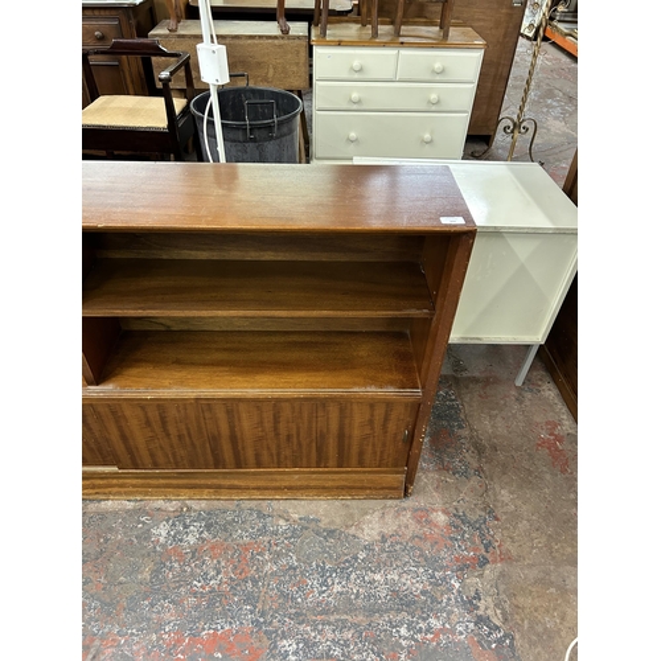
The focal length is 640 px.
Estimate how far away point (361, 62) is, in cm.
283.7
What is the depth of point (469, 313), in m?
2.127
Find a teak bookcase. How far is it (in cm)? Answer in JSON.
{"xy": [265, 325], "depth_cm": 194.5}
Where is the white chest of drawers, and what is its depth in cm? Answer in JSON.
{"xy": [393, 94], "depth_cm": 293.7}
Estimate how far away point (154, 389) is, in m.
1.794
